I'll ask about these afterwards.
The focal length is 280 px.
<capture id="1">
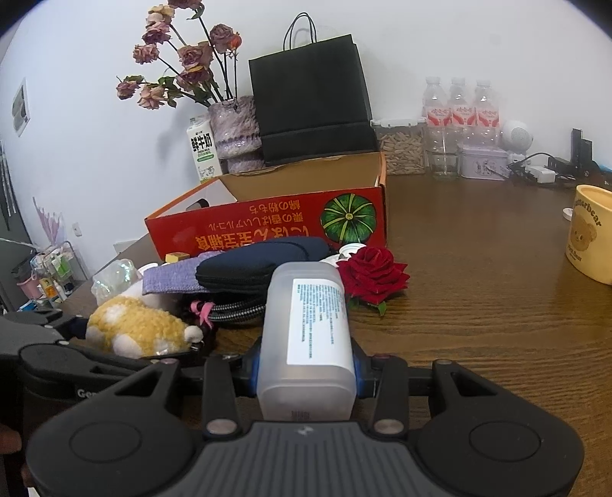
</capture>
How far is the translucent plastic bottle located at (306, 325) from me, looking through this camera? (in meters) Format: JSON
{"estimate_m": 0.111}
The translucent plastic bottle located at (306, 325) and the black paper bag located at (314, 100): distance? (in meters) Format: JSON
{"estimate_m": 0.584}
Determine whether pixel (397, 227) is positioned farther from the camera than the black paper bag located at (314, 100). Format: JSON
{"estimate": false}
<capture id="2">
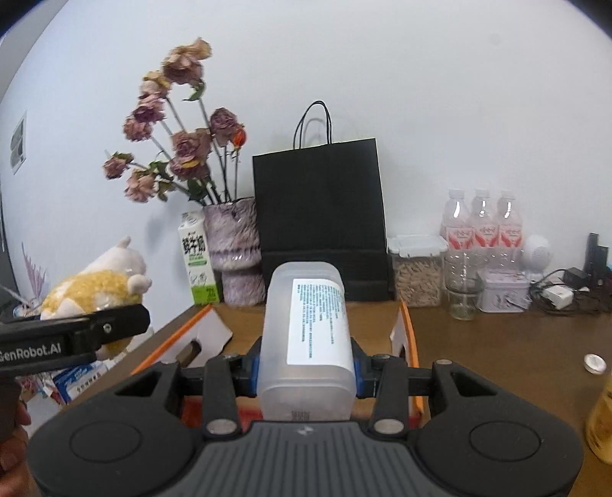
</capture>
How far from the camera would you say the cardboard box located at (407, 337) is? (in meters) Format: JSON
{"estimate_m": 0.337}
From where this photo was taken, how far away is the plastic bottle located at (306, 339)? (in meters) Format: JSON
{"estimate_m": 0.105}
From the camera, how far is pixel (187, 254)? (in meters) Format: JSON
{"estimate_m": 0.664}
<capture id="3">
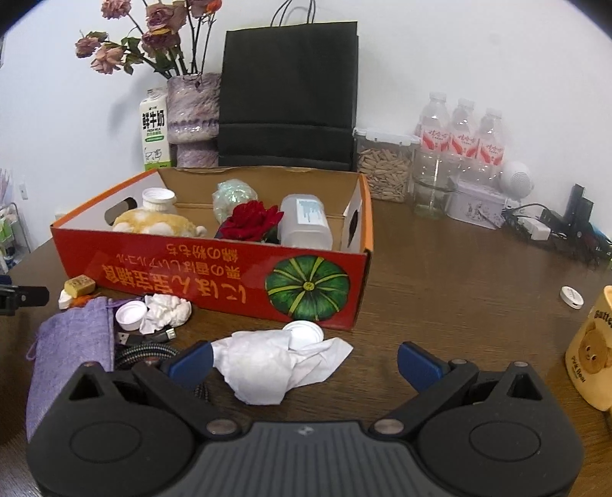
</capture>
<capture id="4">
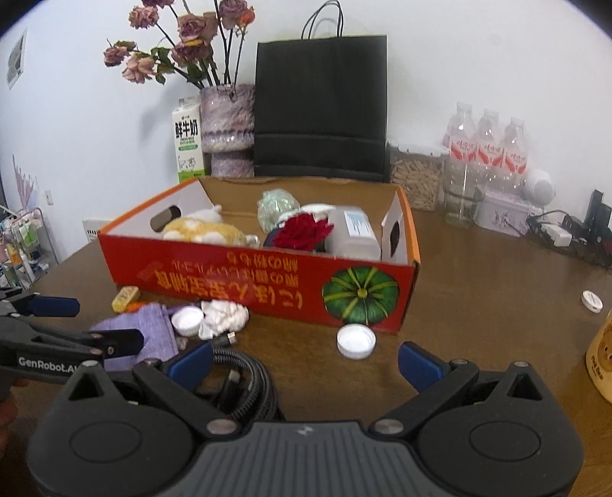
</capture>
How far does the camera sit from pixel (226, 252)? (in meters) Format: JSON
{"estimate_m": 0.223}
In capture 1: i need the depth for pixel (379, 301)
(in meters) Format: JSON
{"estimate_m": 0.214}
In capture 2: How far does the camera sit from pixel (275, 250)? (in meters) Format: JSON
{"estimate_m": 0.583}
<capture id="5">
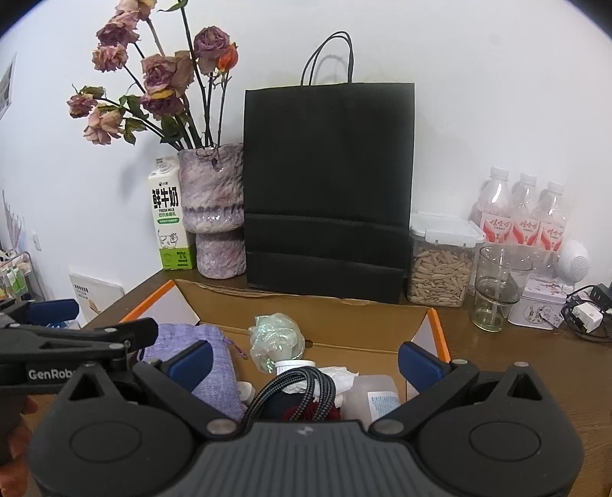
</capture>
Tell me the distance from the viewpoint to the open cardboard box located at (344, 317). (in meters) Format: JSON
{"estimate_m": 0.322}
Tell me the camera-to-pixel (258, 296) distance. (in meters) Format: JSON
{"estimate_m": 0.339}
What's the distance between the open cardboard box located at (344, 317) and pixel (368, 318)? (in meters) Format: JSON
{"estimate_m": 0.027}
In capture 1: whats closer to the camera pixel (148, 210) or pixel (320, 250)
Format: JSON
{"estimate": "pixel (320, 250)"}
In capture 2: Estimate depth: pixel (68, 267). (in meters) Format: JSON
{"estimate_m": 1.054}
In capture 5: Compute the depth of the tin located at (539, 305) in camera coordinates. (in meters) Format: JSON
{"estimate_m": 0.335}
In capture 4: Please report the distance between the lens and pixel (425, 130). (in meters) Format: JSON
{"estimate_m": 0.513}
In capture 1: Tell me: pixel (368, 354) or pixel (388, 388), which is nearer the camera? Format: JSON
{"estimate": "pixel (388, 388)"}
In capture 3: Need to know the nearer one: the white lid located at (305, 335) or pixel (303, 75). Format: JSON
{"estimate": "white lid located at (305, 335)"}
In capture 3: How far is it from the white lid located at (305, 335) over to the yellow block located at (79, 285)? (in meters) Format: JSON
{"estimate_m": 0.232}
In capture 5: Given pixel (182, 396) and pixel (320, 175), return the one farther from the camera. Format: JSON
{"estimate": "pixel (320, 175)"}
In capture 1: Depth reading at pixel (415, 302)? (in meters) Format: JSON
{"estimate_m": 0.221}
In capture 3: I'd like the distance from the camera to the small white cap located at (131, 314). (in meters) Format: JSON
{"estimate_m": 0.208}
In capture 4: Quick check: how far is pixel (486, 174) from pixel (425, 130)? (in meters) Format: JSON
{"estimate_m": 0.162}
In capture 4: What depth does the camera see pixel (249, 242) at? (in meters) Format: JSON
{"estimate_m": 0.318}
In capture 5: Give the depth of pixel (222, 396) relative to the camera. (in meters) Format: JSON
{"estimate_m": 0.208}
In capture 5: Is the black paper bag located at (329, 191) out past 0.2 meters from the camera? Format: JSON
{"estimate": true}
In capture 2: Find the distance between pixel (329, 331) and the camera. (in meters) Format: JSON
{"estimate_m": 0.109}
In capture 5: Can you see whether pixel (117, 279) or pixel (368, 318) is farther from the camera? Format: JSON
{"estimate": "pixel (117, 279)"}
